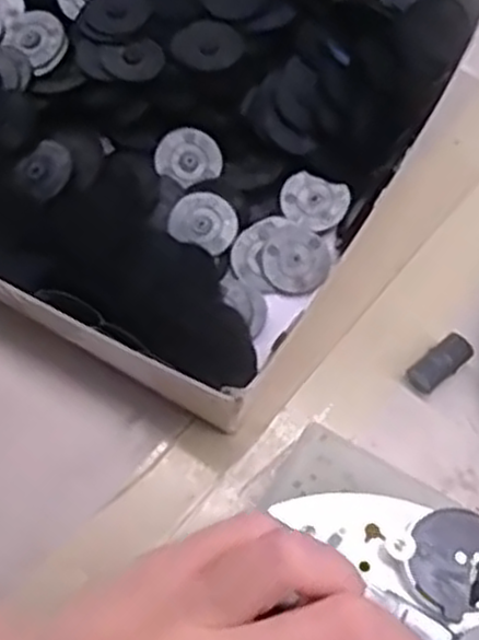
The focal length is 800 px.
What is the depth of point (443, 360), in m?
0.293
